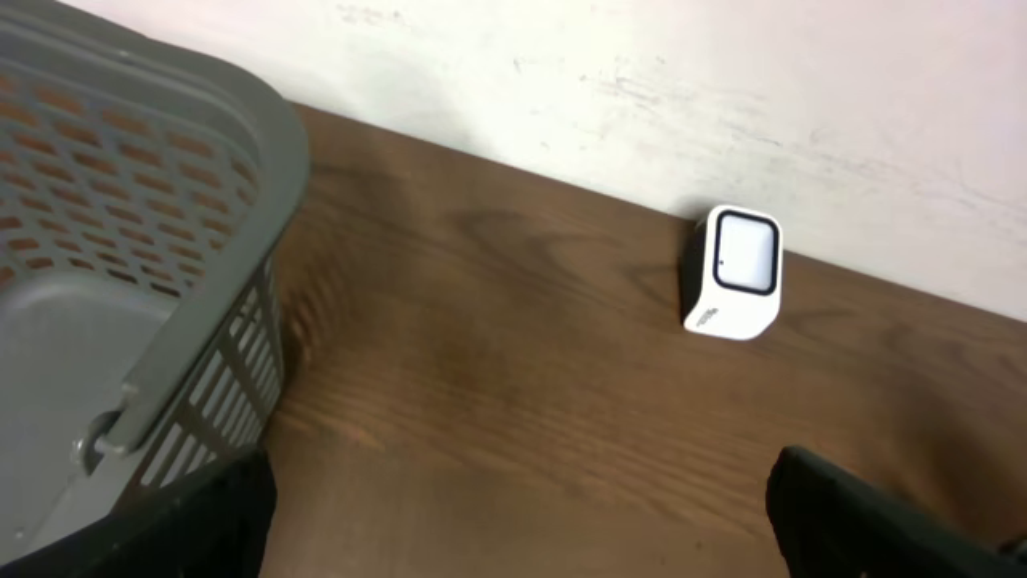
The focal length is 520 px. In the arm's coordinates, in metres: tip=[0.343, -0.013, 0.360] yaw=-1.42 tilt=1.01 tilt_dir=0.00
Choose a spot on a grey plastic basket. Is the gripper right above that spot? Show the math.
Grey plastic basket: at (154, 142)
Going straight down, the gripper lands at: (403, 568)
Error right in the picture ≈ -0.181 m
Error up in the picture ≈ 0.209 m
Picture right, in the arm's axes = (cos(yaw), sin(yaw)) = (cos(-1.42), sin(-1.42)) = (0.150, -0.989)
Picture up, in the arm's axes = (-sin(yaw), cos(yaw)) = (0.989, 0.150)
Move = error right × picture right + error up × picture up = -0.181 × (0.150, -0.989) + 0.209 × (0.989, 0.150) = (0.180, 0.210) m
New position = tip + move = (0.343, -0.013) + (0.180, 0.210) = (0.523, 0.197) m
Length of the move = √(0.180² + 0.210²) = 0.277 m
Lined up (within 0.02 m)? 0.277 ≥ 0.02, so no
